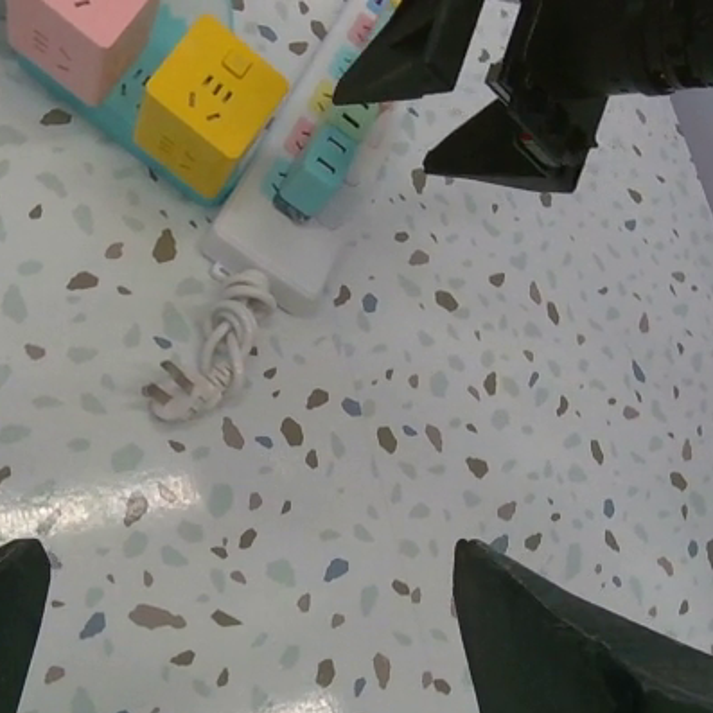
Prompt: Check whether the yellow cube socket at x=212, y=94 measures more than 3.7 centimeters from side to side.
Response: Yes

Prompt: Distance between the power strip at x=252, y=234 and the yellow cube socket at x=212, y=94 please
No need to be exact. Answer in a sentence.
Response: The distance of the power strip at x=252, y=234 from the yellow cube socket at x=212, y=94 is about 8 centimeters.

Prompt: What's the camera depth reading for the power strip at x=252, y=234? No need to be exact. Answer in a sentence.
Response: The z-distance from the camera to the power strip at x=252, y=234 is 43 centimeters.

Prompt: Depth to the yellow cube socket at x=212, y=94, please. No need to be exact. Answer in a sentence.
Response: The yellow cube socket at x=212, y=94 lies at roughly 37 centimeters from the camera.

